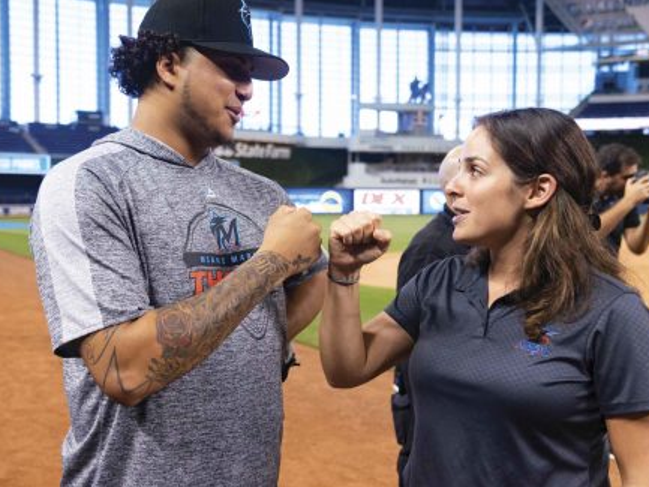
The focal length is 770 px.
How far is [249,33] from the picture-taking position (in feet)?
8.31

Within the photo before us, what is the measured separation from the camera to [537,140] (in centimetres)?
243

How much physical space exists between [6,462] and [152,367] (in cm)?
507

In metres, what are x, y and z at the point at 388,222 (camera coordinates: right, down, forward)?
(3.90, -1.26, 46.67)

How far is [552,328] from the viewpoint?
7.51 feet

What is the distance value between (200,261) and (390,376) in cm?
725

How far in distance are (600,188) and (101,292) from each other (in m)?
4.73

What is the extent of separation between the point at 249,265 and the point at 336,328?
2.08 ft

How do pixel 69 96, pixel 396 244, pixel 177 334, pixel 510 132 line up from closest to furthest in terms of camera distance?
pixel 177 334 → pixel 510 132 → pixel 396 244 → pixel 69 96

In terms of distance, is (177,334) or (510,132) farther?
(510,132)

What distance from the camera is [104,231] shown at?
7.01ft

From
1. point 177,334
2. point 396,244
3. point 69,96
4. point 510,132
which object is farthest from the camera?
point 69,96

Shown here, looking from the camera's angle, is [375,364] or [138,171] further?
[375,364]

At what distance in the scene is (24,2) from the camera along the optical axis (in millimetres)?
66771

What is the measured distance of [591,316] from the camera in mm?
2253

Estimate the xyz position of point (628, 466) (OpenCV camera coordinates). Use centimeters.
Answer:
(87, 64, 218)

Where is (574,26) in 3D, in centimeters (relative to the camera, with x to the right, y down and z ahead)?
(2437, -2115, 7510)

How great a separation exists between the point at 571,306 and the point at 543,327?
105 mm

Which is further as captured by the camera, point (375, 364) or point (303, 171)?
point (303, 171)

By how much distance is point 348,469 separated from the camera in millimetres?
6198

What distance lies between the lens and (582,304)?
2.29 m

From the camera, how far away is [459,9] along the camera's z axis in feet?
238

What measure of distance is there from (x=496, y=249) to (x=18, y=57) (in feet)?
231
